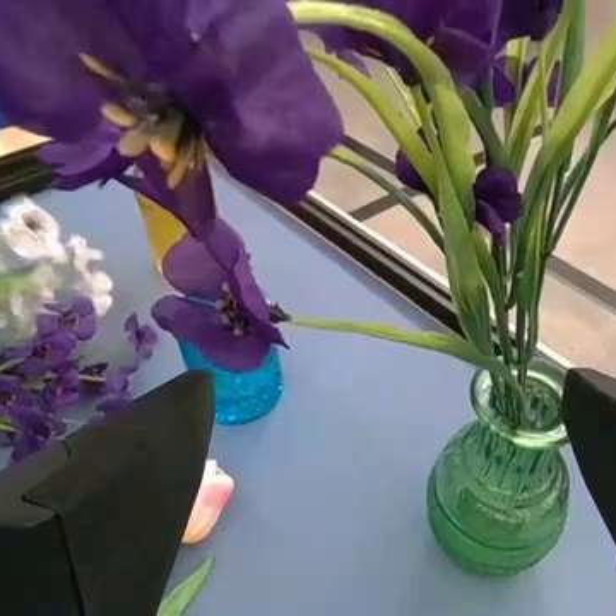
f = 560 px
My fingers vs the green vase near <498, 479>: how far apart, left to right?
5.8 cm right
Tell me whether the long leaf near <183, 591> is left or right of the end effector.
left
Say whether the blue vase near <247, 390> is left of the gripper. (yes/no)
yes
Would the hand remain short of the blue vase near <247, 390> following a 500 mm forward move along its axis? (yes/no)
no
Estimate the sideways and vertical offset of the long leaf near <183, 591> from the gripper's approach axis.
10.2 cm left, 20.1 cm down
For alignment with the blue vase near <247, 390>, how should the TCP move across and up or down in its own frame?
7.9 cm left, 13.0 cm down
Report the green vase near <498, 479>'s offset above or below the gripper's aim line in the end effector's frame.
11.1 cm down
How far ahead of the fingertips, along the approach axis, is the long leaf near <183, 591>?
approximately 13.4 cm
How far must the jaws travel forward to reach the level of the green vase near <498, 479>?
approximately 11.6 cm
